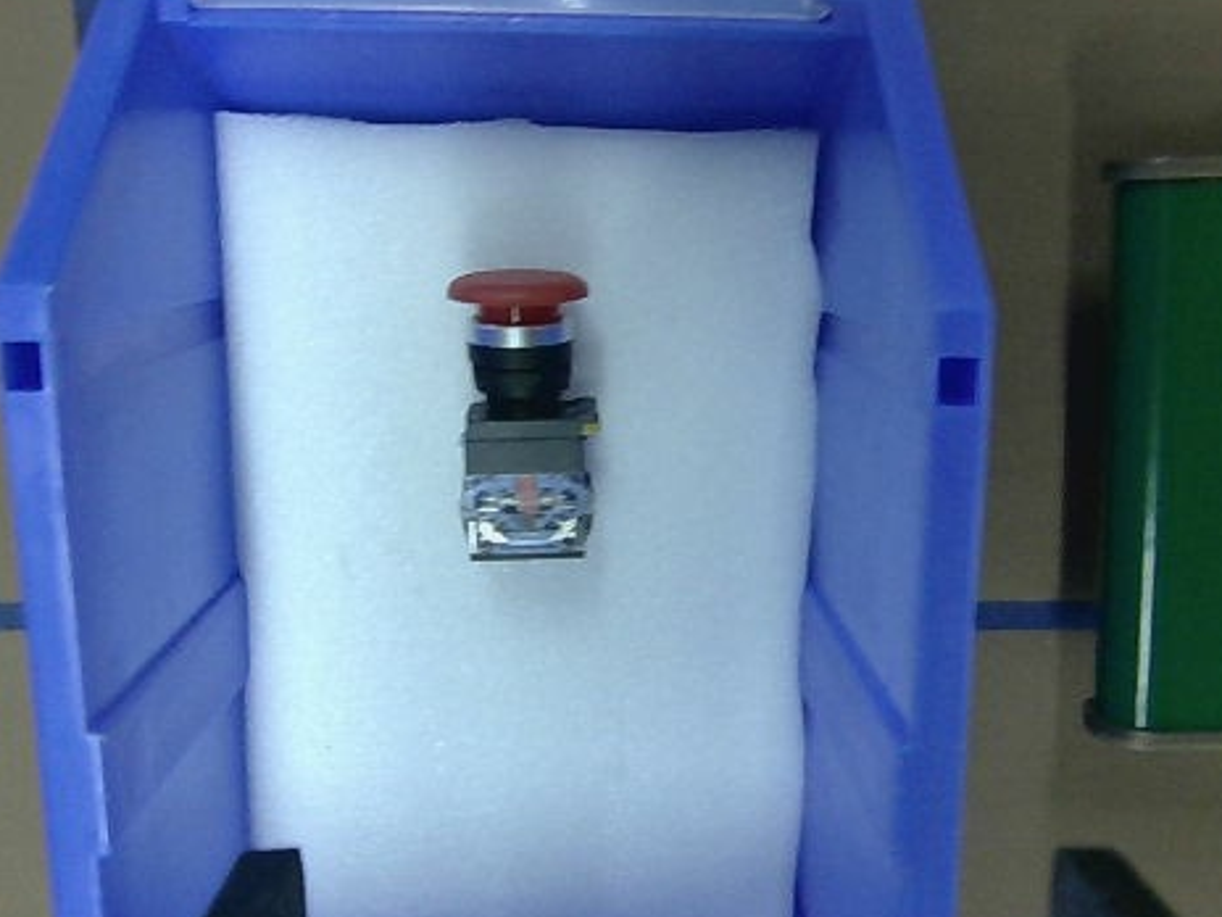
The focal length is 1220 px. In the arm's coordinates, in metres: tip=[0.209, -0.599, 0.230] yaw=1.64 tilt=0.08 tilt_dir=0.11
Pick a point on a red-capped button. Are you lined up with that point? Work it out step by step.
Red-capped button: at (509, 296)
Going straight down, the gripper lands at: (634, 505)
Gap right in the image ≈ -0.035 m
Gap up in the image ≈ 0.063 m
Image right, in the arm's axes = (cos(yaw), sin(yaw)) = (cos(1.64), sin(1.64)) = (-0.069, 0.998)
Image up, in the arm's axes = (-sin(yaw), cos(yaw)) = (-0.998, -0.069)
Move = gap right × image right + gap up × image up = -0.035 × (-0.069, 0.998) + 0.063 × (-0.998, -0.069) = (-0.060, -0.039) m
New position = tip + move = (0.209, -0.599) + (-0.060, -0.039) = (0.149, -0.638) m
Length of the move = √((-0.060)² + (-0.039)²) = 0.072 m
Lined up (within 0.02 m)? 0.072 ≥ 0.02, so no
